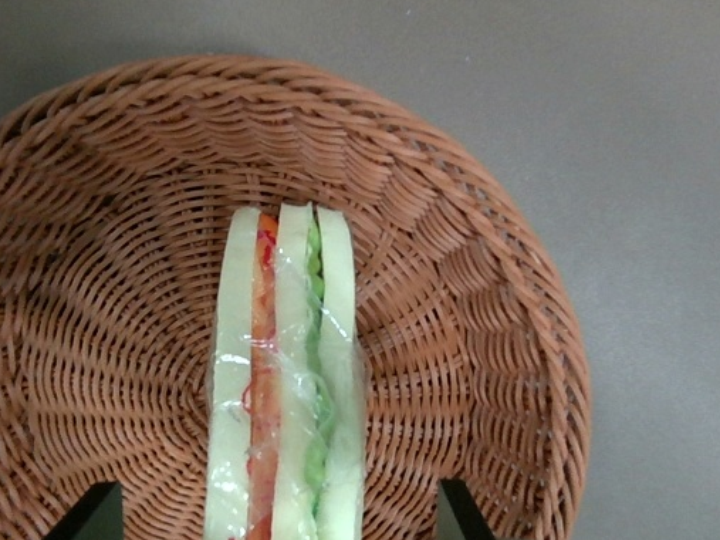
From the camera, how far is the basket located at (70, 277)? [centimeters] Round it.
25 cm.
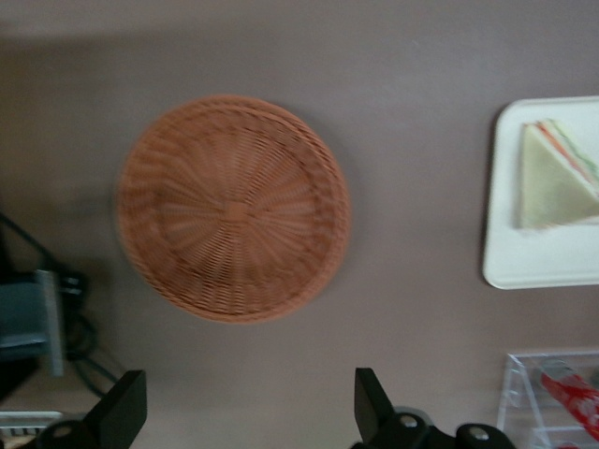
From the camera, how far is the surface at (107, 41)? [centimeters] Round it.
46 cm.
